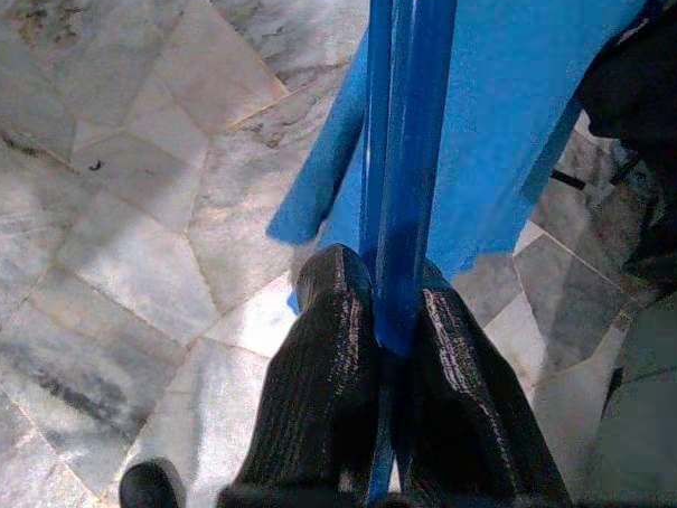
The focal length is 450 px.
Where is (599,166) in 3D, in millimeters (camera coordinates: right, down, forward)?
(565, -191, 996)

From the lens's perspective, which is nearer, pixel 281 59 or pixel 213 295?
pixel 213 295

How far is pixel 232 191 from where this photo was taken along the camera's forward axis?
83.3 cm

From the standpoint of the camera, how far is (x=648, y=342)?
2.687 ft

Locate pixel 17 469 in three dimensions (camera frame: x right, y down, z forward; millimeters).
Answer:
(-442, 297, 628)

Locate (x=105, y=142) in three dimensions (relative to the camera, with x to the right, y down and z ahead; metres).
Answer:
(-0.421, -0.201, 0.820)

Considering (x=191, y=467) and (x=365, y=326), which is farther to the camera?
(x=191, y=467)

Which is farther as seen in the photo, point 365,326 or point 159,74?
point 159,74

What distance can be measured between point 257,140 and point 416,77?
85.2 centimetres

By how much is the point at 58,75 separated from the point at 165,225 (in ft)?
1.219

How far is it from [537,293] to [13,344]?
0.899 metres

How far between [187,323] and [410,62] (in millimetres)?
736

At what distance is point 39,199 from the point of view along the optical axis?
761 mm

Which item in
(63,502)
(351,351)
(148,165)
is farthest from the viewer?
(148,165)

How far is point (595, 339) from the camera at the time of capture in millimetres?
887

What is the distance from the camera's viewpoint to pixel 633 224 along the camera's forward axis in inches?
37.69

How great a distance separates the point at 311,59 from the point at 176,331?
2.020 feet

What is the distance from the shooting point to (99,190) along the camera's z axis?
2.578ft

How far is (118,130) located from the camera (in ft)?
2.733

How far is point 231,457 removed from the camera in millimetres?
690

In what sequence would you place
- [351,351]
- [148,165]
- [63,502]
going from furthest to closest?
[148,165], [63,502], [351,351]

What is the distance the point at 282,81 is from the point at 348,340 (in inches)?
37.28

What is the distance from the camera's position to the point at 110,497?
0.638m
